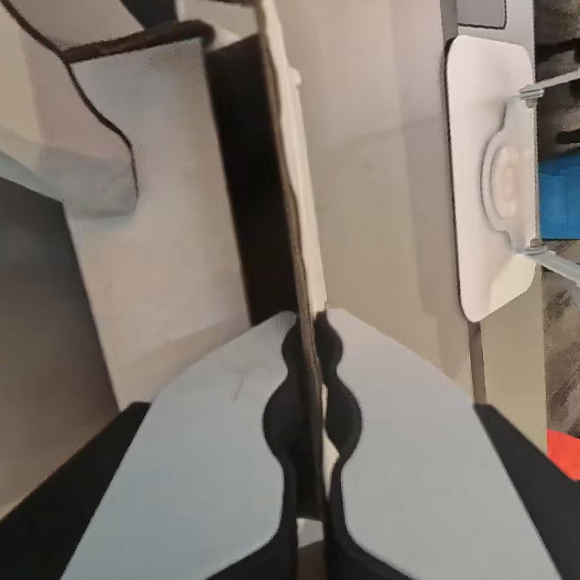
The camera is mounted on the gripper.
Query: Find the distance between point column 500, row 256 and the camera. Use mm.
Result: approximately 493 mm
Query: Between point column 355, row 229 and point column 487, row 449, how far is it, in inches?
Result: approximately 10.6 in
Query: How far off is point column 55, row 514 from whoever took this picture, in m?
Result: approximately 0.072 m
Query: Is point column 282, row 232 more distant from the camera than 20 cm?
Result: nope
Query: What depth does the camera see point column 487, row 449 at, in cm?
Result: approximately 8.1 cm
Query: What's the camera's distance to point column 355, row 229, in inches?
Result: approximately 13.5 in
